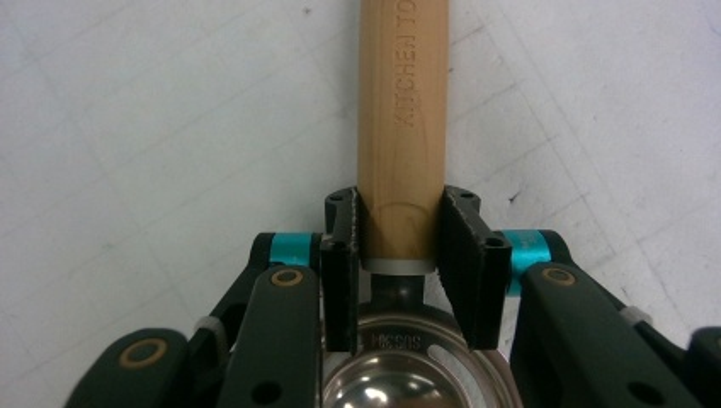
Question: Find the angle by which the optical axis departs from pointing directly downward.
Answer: about 1 degree

